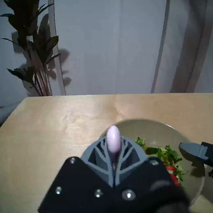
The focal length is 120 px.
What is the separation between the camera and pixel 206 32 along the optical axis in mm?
1453

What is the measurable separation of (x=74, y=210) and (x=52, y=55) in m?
1.778

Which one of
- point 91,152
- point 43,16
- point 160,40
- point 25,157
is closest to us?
point 91,152

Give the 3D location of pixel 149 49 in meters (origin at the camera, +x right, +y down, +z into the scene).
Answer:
(0.598, -0.806, 1.529)

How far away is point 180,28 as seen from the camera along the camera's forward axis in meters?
1.510

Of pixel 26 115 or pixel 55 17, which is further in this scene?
pixel 55 17

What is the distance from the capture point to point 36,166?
286mm

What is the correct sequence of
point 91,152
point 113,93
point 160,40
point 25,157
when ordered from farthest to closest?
point 113,93 > point 160,40 > point 25,157 > point 91,152

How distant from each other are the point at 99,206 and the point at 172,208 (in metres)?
0.033

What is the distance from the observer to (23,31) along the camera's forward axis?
101.8 cm

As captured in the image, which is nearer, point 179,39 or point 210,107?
point 210,107

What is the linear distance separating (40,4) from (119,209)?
180.9 centimetres

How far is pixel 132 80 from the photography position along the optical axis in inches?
71.13

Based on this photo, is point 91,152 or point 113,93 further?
point 113,93

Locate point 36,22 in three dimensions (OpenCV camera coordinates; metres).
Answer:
(-0.851, -0.985, 1.204)

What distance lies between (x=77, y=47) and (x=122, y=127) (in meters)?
1.625

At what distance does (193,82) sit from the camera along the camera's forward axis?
6.319 feet

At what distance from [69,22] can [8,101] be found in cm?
171.6

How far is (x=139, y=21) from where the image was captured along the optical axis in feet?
4.344

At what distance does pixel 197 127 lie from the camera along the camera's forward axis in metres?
0.392

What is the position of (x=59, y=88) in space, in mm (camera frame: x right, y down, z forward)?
(-731, -279, 1821)

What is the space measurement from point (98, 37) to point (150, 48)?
29.30 inches

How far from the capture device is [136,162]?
0.277 feet
